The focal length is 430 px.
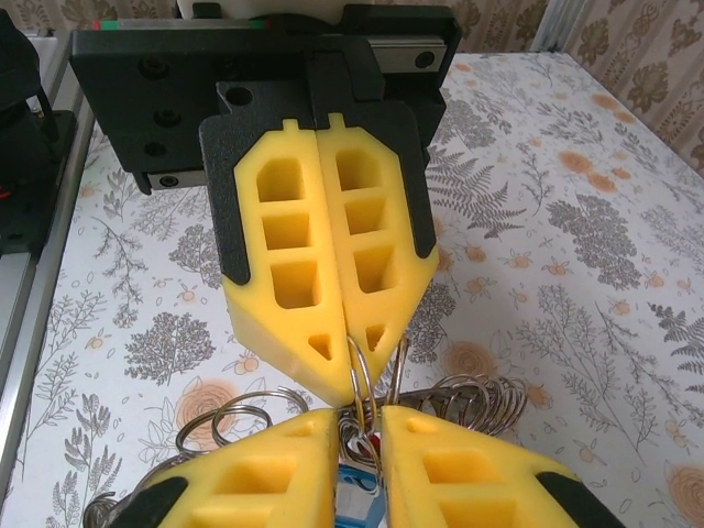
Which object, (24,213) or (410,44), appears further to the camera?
(24,213)

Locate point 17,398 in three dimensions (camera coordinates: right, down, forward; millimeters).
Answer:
(-226, 90, 283)

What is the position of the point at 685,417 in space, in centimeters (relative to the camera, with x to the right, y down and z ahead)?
(25.1, 11.7, 32.2)

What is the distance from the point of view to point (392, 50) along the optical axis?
5.04 inches

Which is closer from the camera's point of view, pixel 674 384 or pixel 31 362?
pixel 31 362

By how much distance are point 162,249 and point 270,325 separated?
12.60 inches

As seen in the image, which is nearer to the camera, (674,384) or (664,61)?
(674,384)

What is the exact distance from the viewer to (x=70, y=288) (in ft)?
1.115

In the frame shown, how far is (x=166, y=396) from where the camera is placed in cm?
29.4

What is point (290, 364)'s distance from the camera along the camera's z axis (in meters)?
0.101

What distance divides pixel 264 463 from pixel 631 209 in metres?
0.523

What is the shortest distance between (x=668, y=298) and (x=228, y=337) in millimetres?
395

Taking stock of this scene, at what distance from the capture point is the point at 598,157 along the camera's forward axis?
53.0cm

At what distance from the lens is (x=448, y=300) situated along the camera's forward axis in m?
0.370

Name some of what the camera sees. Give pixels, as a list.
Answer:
- keyring (360,385)
- blue-tagged key (358,490)

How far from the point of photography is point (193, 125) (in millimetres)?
119

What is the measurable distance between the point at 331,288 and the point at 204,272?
29.3cm

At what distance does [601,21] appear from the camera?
26.97 inches
